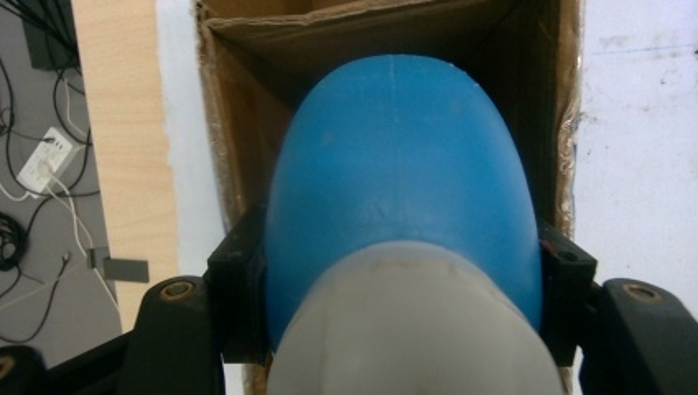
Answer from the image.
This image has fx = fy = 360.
What distance is the point at (540, 282) from the camera at?
Answer: About 3.0 in.
how far away is the point at (15, 244) from the point at (540, 282)
Answer: About 60.3 in.
Please compare the point at (74, 195) and the point at (112, 198) and say which is nearer to the camera.
Answer: The point at (112, 198).
Give me the direct distance from the point at (211, 129) to the point at (46, 58).
Answer: About 50.1 in.
How far does the camera sit from the point at (211, 129)?
Answer: About 4.1 in.
